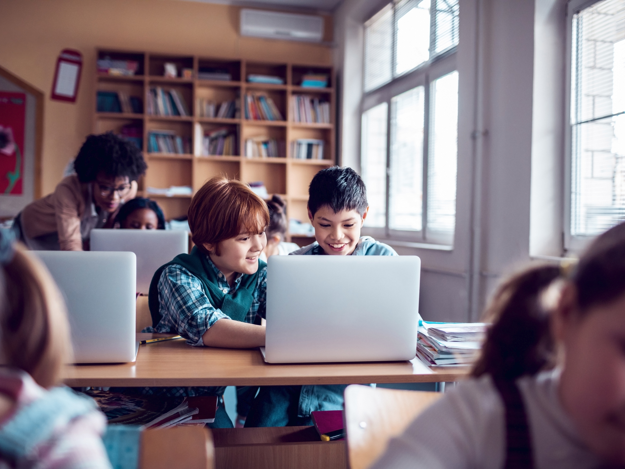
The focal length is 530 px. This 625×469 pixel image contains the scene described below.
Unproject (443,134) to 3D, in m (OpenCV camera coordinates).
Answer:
(0.87, -0.66, 3.52)

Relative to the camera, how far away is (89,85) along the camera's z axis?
475 cm

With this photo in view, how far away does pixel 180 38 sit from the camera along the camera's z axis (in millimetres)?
4934

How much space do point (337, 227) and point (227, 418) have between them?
71 cm

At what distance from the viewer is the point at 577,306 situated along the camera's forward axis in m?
0.57

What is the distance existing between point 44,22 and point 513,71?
4.02m

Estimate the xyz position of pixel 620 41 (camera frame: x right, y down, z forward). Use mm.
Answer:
(1306, -820, 2251)

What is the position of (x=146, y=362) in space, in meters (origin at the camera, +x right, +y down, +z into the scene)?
(-0.39, 0.30, 1.26)

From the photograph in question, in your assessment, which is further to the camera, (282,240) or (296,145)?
(296,145)

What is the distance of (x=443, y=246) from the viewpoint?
3.38m

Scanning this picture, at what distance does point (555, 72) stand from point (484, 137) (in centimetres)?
47

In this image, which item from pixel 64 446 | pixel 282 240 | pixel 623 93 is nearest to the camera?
pixel 64 446

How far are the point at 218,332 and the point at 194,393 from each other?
291mm

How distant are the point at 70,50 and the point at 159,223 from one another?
9.43ft

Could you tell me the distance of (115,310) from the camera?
1195mm

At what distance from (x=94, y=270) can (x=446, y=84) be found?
9.58 ft

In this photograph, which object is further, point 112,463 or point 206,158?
point 206,158

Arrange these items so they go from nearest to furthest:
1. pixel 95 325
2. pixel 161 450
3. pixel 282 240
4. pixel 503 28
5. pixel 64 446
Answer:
pixel 64 446
pixel 161 450
pixel 95 325
pixel 503 28
pixel 282 240

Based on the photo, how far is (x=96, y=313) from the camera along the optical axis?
3.90 feet

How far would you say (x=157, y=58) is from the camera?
4823 millimetres

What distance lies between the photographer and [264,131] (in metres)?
5.10

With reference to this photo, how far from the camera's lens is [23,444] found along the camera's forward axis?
20.9 inches

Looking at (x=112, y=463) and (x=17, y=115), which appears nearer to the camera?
(x=112, y=463)
